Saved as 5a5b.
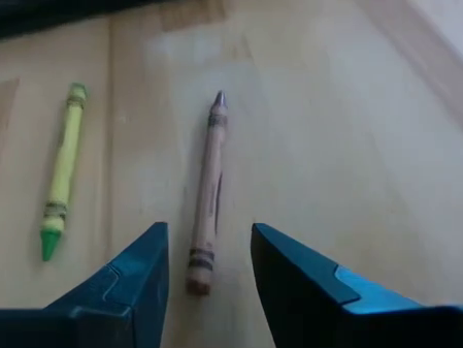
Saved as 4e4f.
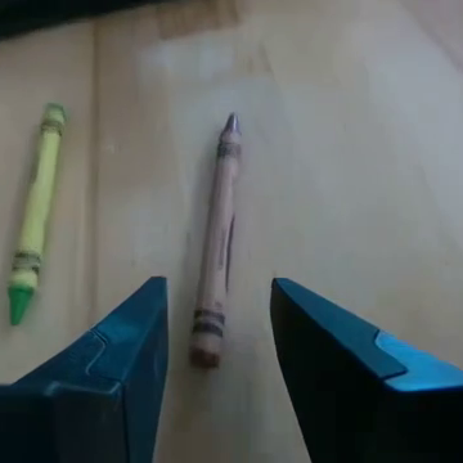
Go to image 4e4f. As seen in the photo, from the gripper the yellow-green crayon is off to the left.
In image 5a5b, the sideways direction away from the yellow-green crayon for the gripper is right.
